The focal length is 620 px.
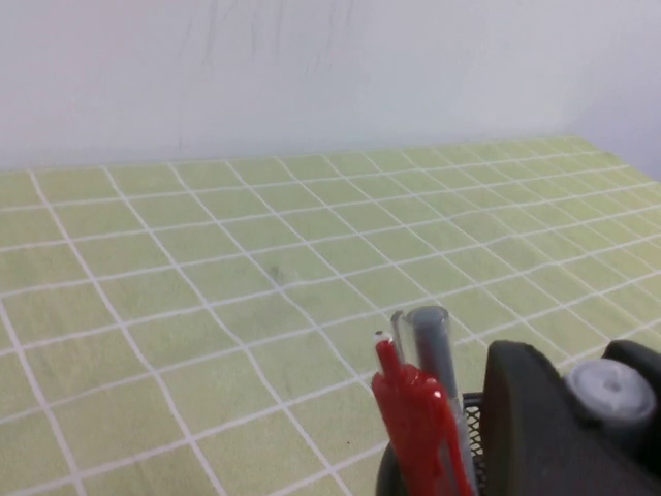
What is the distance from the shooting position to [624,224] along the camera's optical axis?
58.7 cm

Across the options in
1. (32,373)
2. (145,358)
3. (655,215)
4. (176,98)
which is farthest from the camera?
(655,215)

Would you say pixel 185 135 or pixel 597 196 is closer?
pixel 185 135

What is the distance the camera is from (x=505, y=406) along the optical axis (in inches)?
3.40

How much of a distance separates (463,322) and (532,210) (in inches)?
8.55

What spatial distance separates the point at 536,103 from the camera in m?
0.725

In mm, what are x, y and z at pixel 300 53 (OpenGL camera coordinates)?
(-19, 163, -504)

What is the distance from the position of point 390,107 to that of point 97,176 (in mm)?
285

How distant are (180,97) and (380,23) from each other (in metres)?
0.185

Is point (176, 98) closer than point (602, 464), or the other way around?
point (602, 464)

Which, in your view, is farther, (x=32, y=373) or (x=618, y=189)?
(x=618, y=189)

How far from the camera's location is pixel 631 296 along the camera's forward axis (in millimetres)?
474

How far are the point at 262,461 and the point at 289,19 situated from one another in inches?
13.49

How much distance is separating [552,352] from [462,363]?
0.068m

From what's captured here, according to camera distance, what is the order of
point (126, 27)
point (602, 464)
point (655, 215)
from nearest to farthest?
point (602, 464)
point (126, 27)
point (655, 215)

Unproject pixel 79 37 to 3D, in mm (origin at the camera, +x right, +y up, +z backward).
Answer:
(-157, 140, -404)

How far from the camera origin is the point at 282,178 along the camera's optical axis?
0.504 metres

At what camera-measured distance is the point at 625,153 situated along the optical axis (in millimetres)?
915

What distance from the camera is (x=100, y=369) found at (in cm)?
29.2

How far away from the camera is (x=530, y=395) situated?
90 mm

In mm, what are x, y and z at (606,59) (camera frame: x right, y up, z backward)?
(337, 235, -752)

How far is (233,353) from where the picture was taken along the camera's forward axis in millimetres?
321

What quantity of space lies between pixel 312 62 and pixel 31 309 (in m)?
0.306
